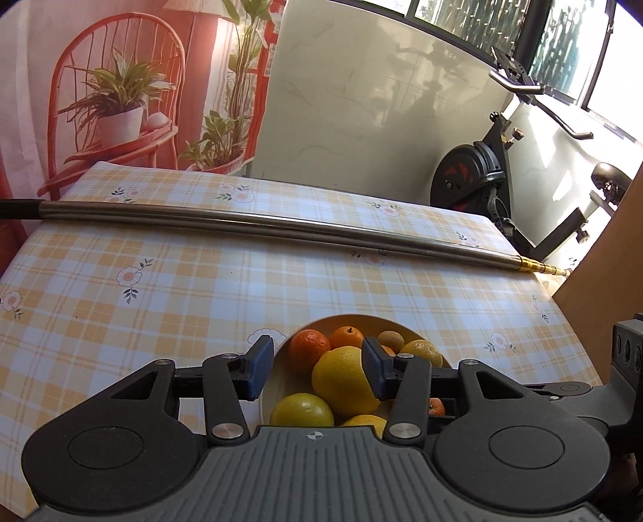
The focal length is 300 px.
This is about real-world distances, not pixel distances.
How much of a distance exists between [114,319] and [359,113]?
1.418 metres

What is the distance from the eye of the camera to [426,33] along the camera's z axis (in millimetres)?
1057

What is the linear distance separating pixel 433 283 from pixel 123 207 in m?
0.451

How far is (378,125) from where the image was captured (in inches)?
54.44

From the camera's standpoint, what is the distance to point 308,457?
0.052 meters

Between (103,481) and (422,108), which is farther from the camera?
(422,108)

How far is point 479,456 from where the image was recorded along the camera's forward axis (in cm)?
4.7

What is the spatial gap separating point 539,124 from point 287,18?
1273 mm

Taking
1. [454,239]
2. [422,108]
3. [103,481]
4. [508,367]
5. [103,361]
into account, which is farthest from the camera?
[422,108]

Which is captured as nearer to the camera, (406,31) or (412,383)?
(412,383)

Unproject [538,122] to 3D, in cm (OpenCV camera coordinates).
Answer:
(109.2, -73.3, 103.3)

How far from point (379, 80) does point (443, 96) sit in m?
0.381

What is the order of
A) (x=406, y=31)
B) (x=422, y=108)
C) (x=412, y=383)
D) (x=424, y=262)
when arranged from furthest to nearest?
1. (x=422, y=108)
2. (x=406, y=31)
3. (x=424, y=262)
4. (x=412, y=383)

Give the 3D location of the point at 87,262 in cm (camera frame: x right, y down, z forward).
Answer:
(-27.9, -1.2, 28.9)

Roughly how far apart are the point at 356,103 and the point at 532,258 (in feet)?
3.439

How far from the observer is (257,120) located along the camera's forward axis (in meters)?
1.127

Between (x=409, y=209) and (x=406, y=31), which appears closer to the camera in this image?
(x=409, y=209)

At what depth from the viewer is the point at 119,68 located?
0.447 metres

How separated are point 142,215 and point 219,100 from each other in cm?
71.3

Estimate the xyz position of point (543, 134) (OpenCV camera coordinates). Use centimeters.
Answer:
(109.2, -65.7, 102.0)

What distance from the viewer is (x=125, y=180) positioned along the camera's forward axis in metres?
0.433

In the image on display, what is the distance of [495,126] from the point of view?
1.035 metres

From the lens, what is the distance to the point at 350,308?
346mm
